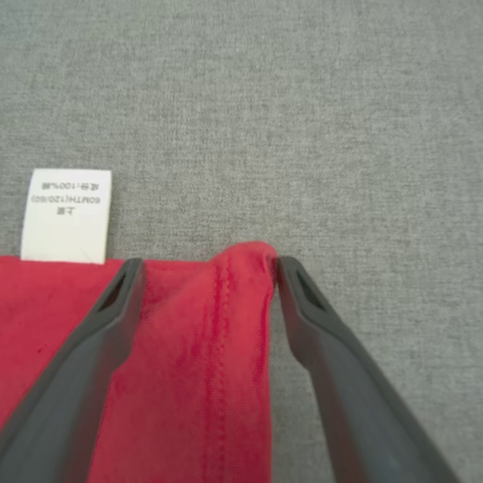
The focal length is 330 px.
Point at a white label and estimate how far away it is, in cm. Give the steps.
Location: (65, 229)
Opposite edges: (64, 261), (68, 169)
Span in the image = sqrt((68 - 64)^2 + (261 - 169)^2) = 92 px
Real span ≈ 3.1 cm
Depth = focal length * real span / span in the image = 330 * 3.1 / 92 = 11.1 cm
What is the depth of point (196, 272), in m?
0.108
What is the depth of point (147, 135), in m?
0.125
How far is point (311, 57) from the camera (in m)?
0.136
